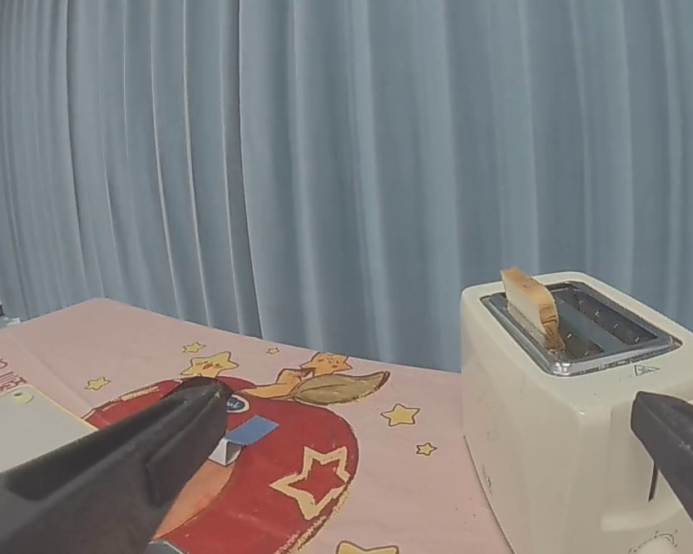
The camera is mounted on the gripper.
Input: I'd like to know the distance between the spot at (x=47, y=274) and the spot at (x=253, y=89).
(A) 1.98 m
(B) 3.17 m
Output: (A)
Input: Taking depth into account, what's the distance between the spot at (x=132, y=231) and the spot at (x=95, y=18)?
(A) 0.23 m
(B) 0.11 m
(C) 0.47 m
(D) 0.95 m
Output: (D)
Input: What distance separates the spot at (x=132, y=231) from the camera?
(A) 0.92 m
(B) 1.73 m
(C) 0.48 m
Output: (B)
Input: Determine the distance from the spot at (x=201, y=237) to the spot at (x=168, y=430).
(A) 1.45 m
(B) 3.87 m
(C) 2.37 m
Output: (A)
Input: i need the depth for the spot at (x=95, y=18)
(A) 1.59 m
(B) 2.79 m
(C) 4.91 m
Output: (A)
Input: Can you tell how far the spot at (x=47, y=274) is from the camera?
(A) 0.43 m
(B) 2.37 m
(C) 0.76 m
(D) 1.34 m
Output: (B)
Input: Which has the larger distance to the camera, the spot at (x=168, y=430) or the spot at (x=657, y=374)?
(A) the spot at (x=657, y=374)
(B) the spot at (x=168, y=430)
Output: (A)
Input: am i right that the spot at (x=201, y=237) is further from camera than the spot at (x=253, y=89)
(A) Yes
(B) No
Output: (A)
